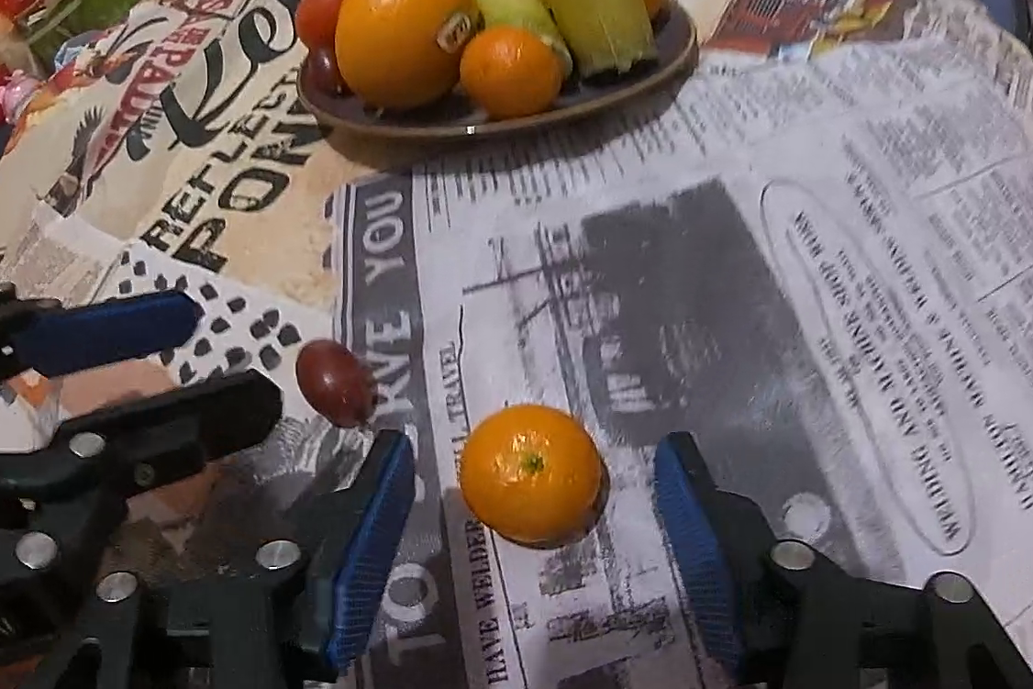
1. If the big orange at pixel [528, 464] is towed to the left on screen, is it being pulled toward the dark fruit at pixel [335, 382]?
Yes.
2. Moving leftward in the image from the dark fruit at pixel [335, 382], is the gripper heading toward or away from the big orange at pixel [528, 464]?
Away from.
